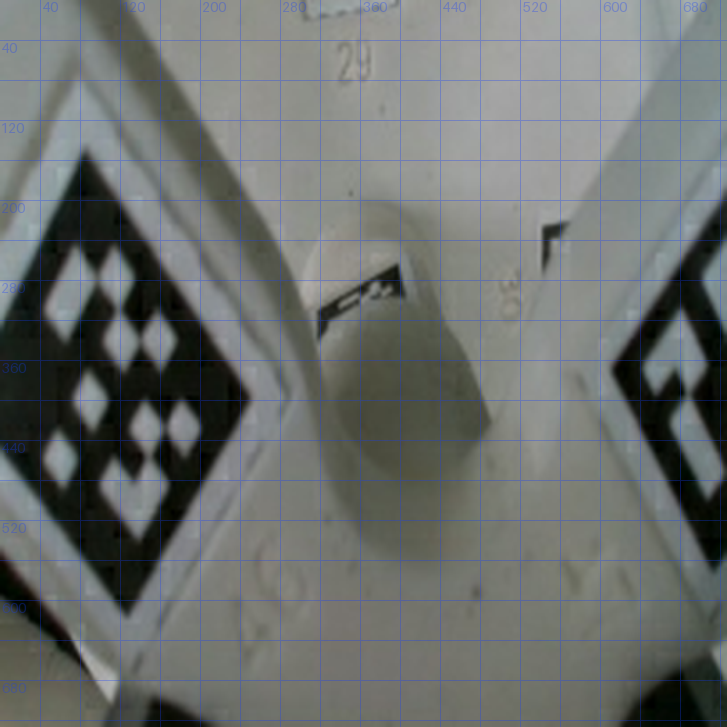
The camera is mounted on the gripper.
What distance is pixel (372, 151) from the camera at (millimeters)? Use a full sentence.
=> Pixel (372, 151) appears at a camera distance of 149 mm.
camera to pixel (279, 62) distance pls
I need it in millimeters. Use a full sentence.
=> The distance from the camera to pixel (279, 62) is 153 mm.
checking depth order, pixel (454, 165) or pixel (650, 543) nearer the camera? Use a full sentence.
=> Of pixel (454, 165) and pixel (650, 543), the one in front from the camera's view is pixel (650, 543).
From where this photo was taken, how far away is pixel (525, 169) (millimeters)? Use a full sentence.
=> Pixel (525, 169) sits 151 mm from the camera.
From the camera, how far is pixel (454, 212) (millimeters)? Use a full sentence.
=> The camera is separated from pixel (454, 212) by 153 mm.
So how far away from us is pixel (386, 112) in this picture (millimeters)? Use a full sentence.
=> The depth at pixel (386, 112) is 148 mm.
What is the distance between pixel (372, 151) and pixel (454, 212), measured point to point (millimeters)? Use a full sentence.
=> The distance from pixel (372, 151) to pixel (454, 212) is 24 mm.
